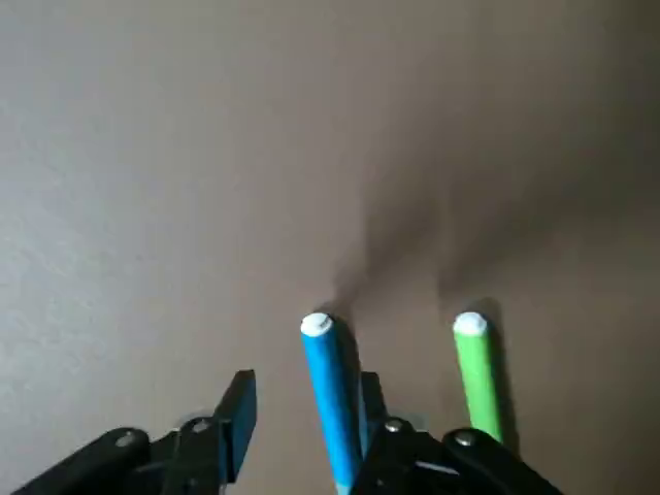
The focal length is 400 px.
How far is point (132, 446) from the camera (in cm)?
10.0
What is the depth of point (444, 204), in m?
0.179
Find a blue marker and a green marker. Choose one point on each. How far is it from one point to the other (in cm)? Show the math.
Blue marker: pixel (320, 335), depth: about 18.6 cm
Green marker: pixel (470, 325), depth: about 19.3 cm
Difference in the image plane: about 7.3 cm
Depth difference = 19.3 - 18.6 = 0.7 cm
Total distance = sqrt(difference in the image plane^2 + depth difference^2) = sqrt(7.3^2 + 0.7^2) = 7.3 cm
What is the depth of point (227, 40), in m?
0.155
